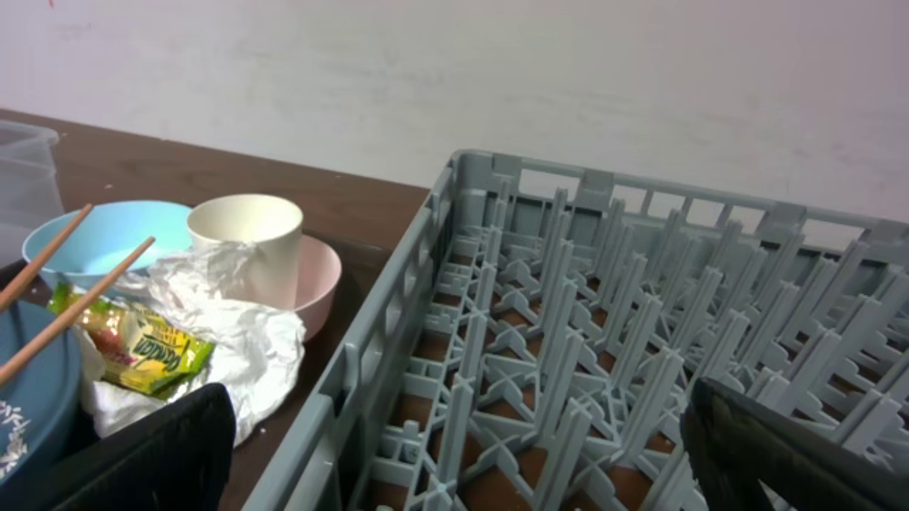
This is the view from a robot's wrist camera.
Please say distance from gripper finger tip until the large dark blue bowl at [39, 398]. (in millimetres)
259 mm
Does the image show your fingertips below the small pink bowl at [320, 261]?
yes
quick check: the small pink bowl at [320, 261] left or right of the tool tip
left
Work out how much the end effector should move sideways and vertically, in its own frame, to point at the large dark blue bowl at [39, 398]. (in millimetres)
left 214 mm; down 95 mm
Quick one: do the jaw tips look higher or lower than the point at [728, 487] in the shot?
higher
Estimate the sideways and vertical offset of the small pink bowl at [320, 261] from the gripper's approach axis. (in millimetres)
left 109 mm; down 92 mm
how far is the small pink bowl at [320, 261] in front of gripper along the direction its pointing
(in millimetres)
269 mm
